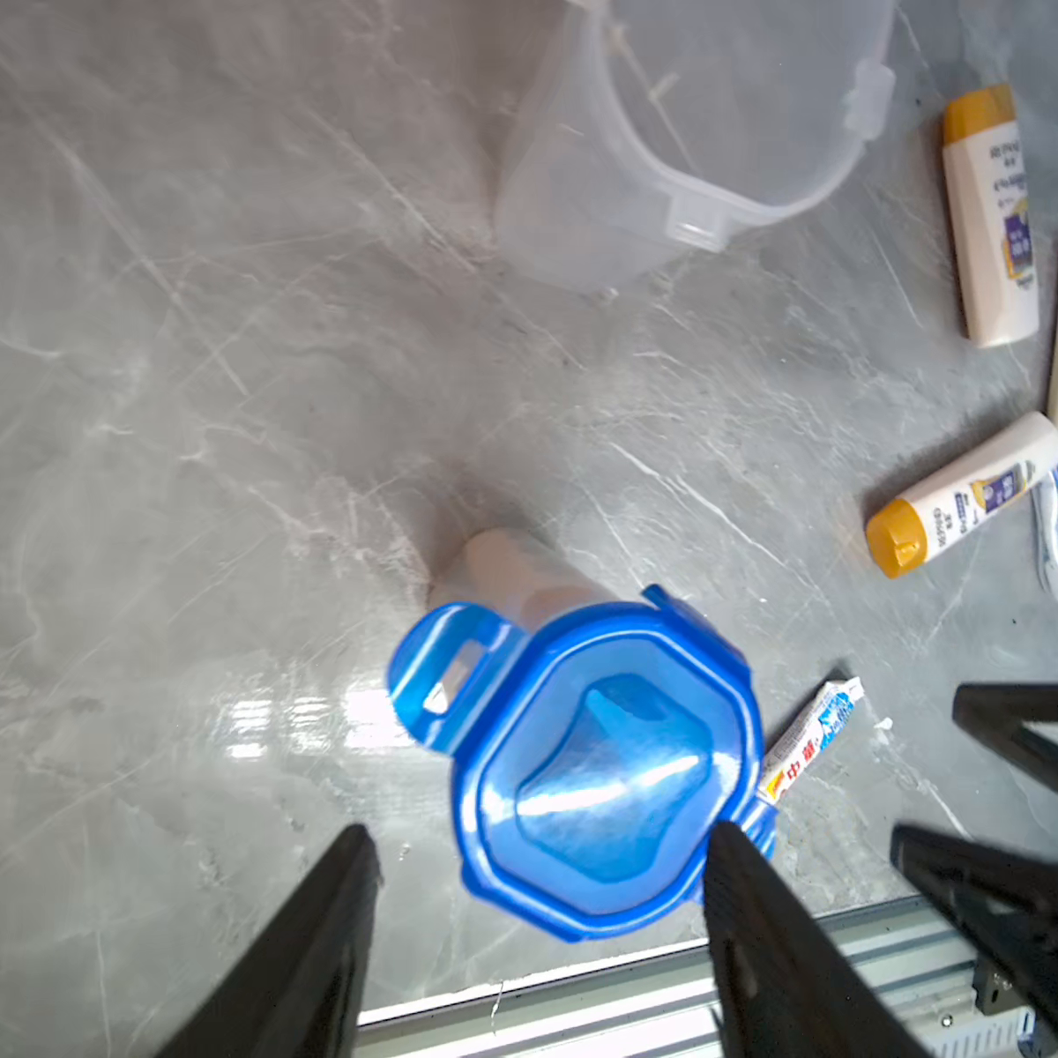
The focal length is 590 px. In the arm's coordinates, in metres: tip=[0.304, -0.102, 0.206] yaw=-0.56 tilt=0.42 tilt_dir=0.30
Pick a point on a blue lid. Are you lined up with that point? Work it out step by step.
Blue lid: pixel (600, 729)
Going straight down, the gripper lands at: (490, 719)
Offset right in the image ≈ 0.028 m
Offset up in the image ≈ -0.006 m
Image right, in the arm's axes = (cos(yaw), sin(yaw)) = (cos(-0.56), sin(-0.56)) = (0.847, -0.531)
Image up, in the arm's axes = (-sin(yaw), cos(yaw)) = (0.531, 0.847)
Move = offset right × image right + offset up × image up = 0.028 × (0.847, -0.531) + (-0.006) × (0.531, 0.847) = (0.021, -0.020) m
Goal = tip + move = (0.304, -0.102) + (0.021, -0.020) = (0.325, -0.122) m
Distance to move = √(0.021² + (-0.020)²) = 0.029 m
Lined up (within 0.02 m)? 0.029 ≥ 0.02, so no
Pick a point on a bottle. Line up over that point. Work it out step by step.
Bottle: pixel (982, 134)
Going straight down, the gripper lands at: (490, 719)
Offset right in the image ≈ 0.277 m
Offset up in the image ≈ 0.196 m
Image right, in the arm's axes = (cos(yaw), sin(yaw)) = (cos(-0.56), sin(-0.56)) = (0.847, -0.531)
Image up, in the arm's axes = (-sin(yaw), cos(yaw)) = (0.531, 0.847)
Move = offset right × image right + offset up × image up = 0.277 × (0.847, -0.531) + 0.196 × (0.531, 0.847) = (0.339, 0.019) m
Goal = tip + move = (0.304, -0.102) + (0.339, 0.019) = (0.643, -0.083) m
Distance to move = √(0.339² + 0.019²) = 0.340 m
Lined up before the move (within 0.02 m)? 0.340 ≥ 0.02, so no
